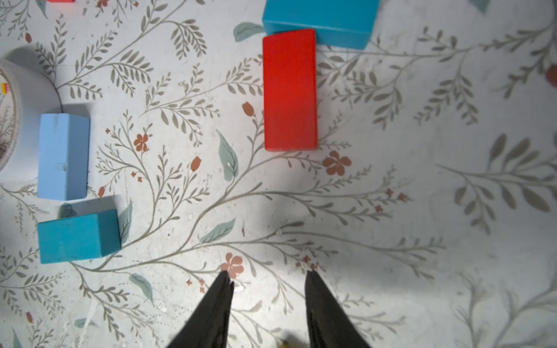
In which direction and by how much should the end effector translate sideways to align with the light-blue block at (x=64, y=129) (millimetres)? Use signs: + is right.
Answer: -152
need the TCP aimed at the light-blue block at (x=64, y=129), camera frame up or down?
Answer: up
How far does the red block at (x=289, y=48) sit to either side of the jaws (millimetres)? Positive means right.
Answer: 9
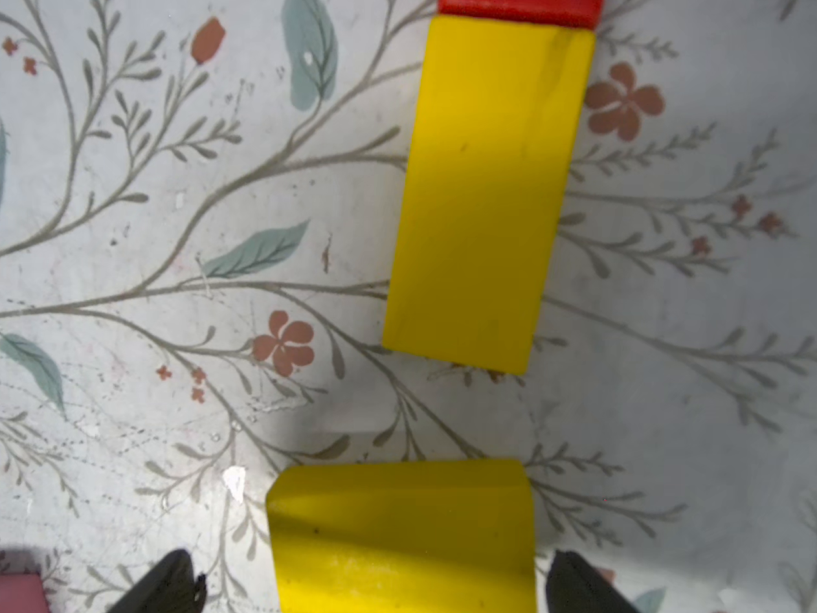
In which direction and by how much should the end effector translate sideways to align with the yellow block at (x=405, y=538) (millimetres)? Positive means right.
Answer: 6
